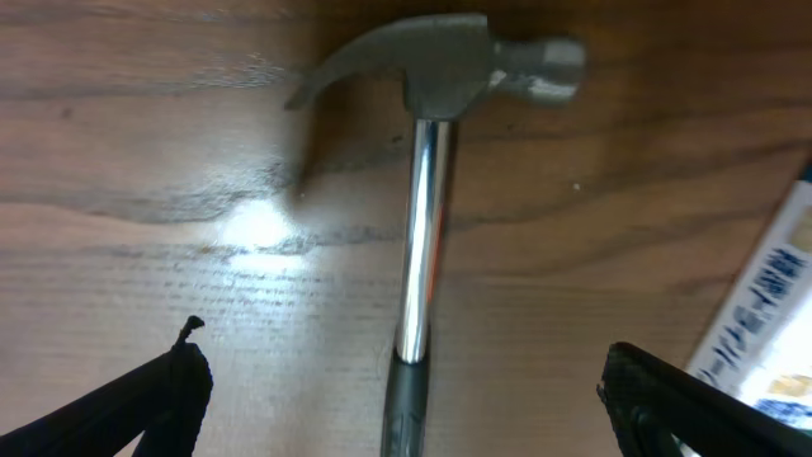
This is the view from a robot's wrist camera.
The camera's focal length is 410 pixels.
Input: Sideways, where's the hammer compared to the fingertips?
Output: 1.2 cm right
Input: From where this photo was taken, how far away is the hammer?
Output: 9.0 cm
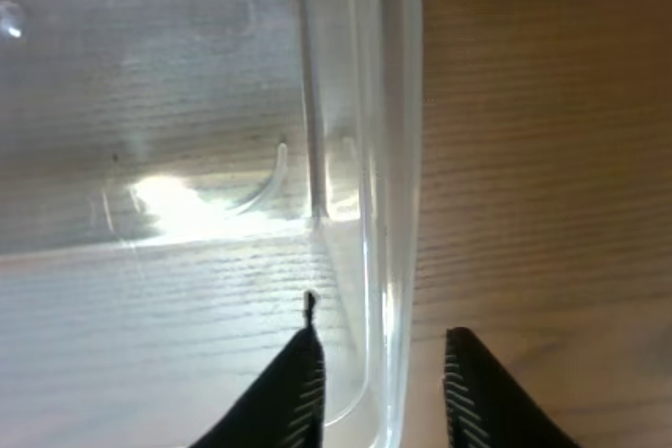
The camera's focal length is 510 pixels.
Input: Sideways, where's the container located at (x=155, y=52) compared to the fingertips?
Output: 7.2 cm left
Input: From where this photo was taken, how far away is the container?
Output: 16.1 cm
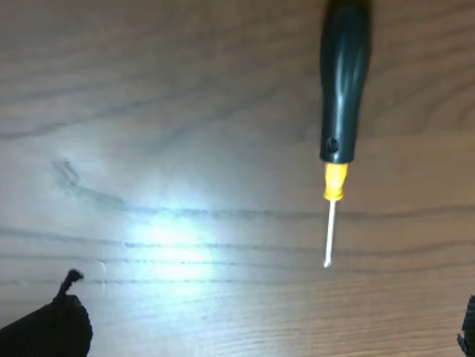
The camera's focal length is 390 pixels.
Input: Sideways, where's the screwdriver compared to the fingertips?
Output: 3.1 cm right
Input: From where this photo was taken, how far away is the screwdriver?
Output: 17.0 cm
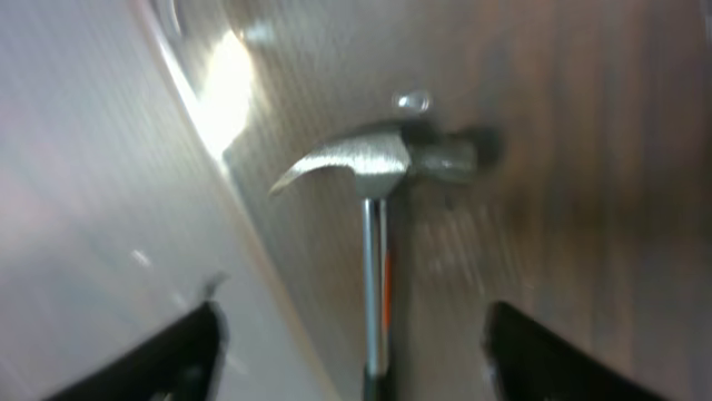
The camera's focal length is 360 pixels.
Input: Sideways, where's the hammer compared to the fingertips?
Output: 1.2 cm right
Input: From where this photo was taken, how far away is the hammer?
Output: 11.3 cm
